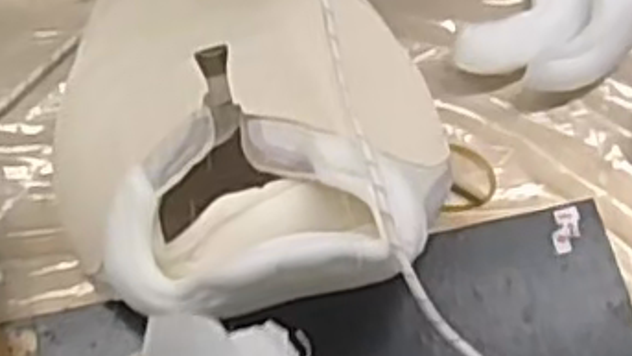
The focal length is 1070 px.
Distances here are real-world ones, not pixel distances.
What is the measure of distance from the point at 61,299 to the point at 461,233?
7.58 inches

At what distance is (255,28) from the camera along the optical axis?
526 millimetres

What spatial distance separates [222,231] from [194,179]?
0.030 metres

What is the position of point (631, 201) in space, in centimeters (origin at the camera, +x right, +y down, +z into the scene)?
(16.1, 1.2, 53.8)

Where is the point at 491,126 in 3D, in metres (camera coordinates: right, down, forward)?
(0.091, -0.027, 0.548)

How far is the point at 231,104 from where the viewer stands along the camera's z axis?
484 mm

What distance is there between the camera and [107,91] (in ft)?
1.672

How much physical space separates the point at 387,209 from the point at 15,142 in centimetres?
22.7

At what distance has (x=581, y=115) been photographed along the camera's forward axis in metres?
0.554

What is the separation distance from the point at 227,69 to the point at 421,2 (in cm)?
14.0

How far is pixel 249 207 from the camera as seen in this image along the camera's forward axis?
1.486 ft

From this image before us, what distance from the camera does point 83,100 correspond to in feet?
1.680

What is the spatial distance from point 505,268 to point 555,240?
0.031 meters

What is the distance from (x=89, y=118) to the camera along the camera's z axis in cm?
50.2

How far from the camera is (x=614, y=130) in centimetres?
54.7

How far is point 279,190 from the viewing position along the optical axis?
452 millimetres

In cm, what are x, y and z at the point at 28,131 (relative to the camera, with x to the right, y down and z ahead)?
(-14.9, -2.4, 56.0)
